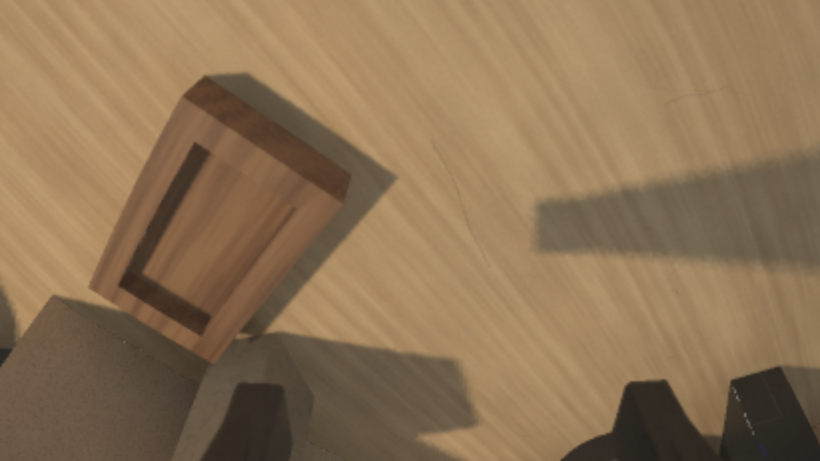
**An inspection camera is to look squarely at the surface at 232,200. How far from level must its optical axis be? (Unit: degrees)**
Roughly 90 degrees.

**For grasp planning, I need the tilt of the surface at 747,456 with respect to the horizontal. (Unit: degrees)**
Roughly 90 degrees.

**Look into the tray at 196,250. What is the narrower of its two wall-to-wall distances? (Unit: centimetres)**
Roughly 3.2 centimeters.

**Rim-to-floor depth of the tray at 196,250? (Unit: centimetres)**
Roughly 0.8 centimeters.

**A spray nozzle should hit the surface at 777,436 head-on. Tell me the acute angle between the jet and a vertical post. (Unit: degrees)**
Roughly 90 degrees.

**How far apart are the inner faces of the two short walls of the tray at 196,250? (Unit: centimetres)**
Roughly 6.2 centimeters.

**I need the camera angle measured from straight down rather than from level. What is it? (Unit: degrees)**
Roughly 33 degrees.

